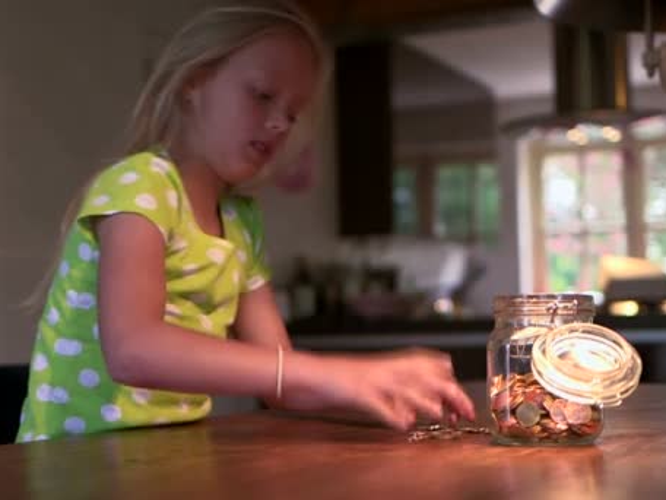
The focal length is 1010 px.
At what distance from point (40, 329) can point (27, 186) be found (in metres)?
1.35

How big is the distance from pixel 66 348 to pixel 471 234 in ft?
12.7

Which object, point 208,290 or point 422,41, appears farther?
point 422,41

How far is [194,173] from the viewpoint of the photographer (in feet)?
3.90

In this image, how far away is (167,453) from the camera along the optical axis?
2.66 ft

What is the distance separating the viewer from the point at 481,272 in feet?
17.7

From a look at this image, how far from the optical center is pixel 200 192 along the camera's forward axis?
1.19 m

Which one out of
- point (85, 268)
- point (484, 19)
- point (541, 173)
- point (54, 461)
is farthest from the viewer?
point (541, 173)

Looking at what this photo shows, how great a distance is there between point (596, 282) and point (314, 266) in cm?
325

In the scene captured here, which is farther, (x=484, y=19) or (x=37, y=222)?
(x=484, y=19)

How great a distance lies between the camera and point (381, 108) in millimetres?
3984

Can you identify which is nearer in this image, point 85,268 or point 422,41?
point 85,268

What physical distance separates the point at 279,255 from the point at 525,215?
3.36m

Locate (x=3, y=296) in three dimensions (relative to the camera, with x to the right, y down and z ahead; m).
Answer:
(-0.76, 0.11, 2.35)

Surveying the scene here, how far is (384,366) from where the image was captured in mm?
856

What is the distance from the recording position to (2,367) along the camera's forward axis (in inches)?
54.0

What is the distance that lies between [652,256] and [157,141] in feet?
18.9

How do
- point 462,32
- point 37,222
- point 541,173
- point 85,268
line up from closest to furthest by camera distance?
1. point 85,268
2. point 37,222
3. point 462,32
4. point 541,173

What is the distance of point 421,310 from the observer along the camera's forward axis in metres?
3.82

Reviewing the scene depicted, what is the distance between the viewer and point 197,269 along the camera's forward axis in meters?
1.16

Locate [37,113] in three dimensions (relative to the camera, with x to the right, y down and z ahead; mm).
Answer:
(-716, -331, 2465)

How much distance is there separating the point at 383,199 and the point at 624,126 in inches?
40.1

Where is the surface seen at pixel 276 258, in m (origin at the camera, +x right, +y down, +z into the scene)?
(-0.20, 0.03, 3.55)
